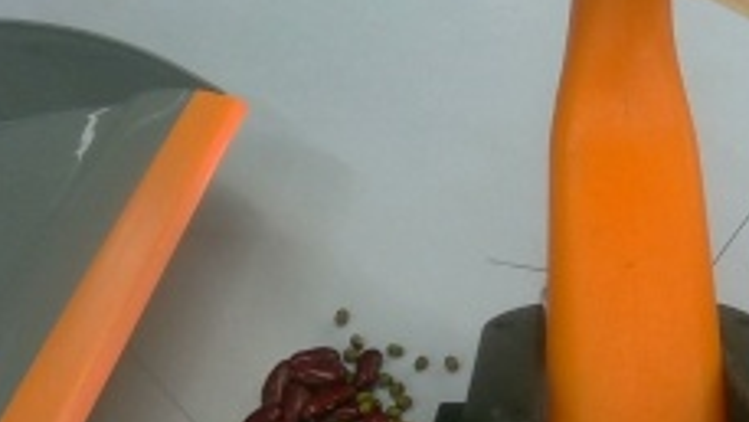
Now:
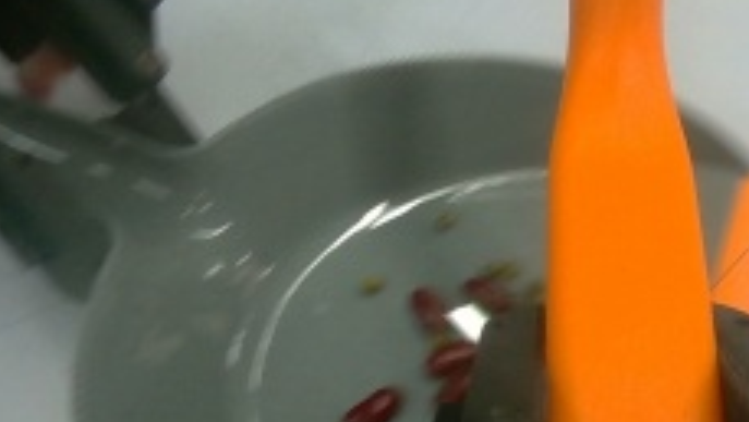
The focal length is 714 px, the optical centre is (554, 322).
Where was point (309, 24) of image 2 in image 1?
out of view
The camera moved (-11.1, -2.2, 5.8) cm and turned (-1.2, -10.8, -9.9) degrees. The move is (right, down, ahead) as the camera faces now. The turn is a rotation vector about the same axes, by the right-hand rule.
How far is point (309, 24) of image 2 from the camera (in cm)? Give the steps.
Same point in image 1: out of view, so can't triangulate
Depth by eye ≈ 26.8 cm
